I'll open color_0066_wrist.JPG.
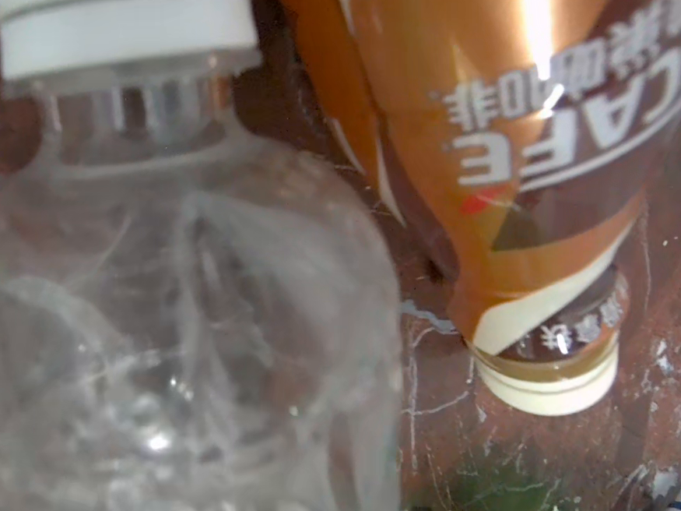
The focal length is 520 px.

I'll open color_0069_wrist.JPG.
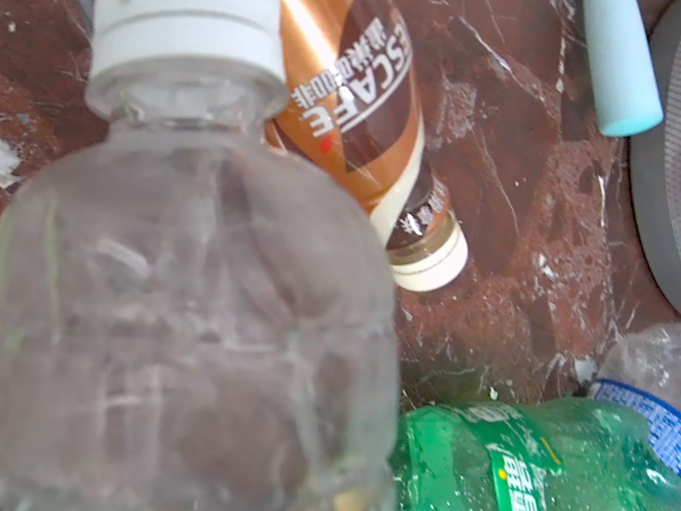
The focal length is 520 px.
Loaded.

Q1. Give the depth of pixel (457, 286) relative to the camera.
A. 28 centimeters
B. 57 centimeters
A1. A

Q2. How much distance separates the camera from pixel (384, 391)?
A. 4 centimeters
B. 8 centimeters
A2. B

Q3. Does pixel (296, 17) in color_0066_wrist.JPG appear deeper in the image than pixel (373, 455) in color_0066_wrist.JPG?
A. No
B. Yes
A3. B

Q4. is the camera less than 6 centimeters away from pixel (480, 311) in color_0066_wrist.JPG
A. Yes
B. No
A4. B

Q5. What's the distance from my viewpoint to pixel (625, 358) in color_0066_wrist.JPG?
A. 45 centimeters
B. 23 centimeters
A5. B

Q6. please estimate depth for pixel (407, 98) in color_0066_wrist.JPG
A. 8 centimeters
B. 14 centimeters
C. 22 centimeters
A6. A

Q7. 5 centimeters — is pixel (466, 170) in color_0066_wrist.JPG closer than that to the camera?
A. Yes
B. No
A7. B

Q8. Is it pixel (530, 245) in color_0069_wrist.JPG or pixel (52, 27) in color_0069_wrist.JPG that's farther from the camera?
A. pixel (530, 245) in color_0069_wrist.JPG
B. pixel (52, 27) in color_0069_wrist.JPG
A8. A

